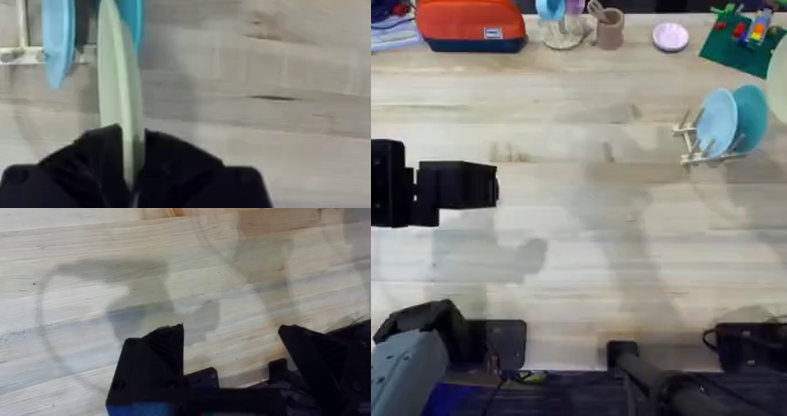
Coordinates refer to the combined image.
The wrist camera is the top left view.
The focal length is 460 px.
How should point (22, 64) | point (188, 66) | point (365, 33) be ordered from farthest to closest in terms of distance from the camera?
point (365, 33) > point (188, 66) > point (22, 64)

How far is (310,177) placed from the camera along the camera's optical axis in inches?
20.32

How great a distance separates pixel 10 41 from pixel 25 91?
48mm

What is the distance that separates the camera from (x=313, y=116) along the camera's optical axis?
0.506 metres

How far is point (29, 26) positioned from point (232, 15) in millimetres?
197

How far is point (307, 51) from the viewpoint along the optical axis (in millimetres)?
492

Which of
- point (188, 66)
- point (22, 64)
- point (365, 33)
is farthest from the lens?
point (365, 33)

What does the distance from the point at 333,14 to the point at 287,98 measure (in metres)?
0.098

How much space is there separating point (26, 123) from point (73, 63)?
72 millimetres

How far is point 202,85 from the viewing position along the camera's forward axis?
0.464m

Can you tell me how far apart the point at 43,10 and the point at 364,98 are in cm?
34.8

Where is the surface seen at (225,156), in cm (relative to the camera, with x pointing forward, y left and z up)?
(48.3, -3.9, -5.4)

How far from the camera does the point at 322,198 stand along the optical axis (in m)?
0.525

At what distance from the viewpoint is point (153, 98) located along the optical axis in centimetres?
45.2

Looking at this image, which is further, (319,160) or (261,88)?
(319,160)

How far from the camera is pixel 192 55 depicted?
0.457 metres

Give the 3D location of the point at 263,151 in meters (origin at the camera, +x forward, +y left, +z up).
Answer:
(0.495, -0.080, -0.049)

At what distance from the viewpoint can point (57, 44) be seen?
350 millimetres

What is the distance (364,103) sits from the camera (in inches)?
20.51

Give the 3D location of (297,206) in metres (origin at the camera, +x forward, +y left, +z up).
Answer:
(0.517, -0.120, -0.111)

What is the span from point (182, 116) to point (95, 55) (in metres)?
0.109

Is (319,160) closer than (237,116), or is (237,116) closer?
(237,116)

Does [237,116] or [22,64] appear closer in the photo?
[22,64]
